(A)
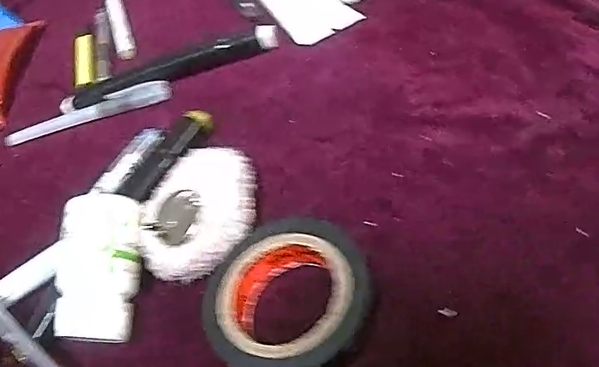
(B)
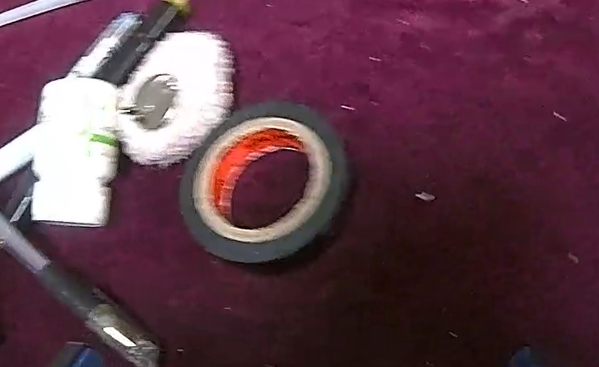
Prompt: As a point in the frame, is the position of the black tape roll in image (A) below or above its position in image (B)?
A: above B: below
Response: B

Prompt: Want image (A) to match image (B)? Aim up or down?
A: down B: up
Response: A

